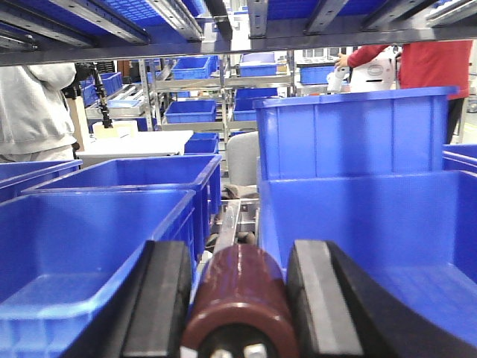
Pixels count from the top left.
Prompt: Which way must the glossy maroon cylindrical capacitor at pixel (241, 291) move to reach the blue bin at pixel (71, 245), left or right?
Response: left

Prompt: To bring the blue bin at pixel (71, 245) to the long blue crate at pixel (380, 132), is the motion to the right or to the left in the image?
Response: right

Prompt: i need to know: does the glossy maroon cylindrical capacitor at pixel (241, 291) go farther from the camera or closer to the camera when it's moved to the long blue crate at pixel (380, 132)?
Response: farther

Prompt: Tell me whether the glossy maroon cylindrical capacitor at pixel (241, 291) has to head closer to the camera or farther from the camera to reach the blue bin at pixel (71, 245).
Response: farther

